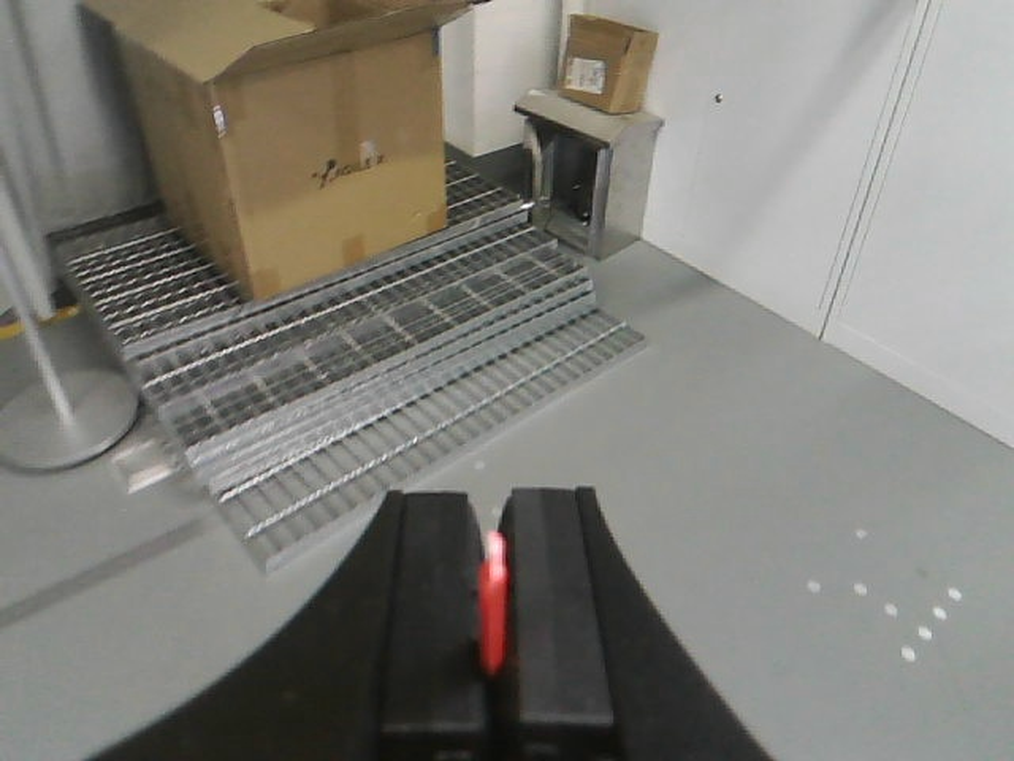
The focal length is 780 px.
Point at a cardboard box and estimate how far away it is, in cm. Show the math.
Position in the image: (607, 59)
Endpoints: (566, 55), (647, 75)
Size in the image = sqrt((647 - 566)^2 + (75 - 55)^2) = 83 px
True size ≈ 21.5 cm
Distance from the camera = focal length * true size / size in the image = 780 * 21.5 / 83 = 202.0 cm
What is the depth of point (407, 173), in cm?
166.0
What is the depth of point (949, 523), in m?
1.41
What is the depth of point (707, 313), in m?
1.93
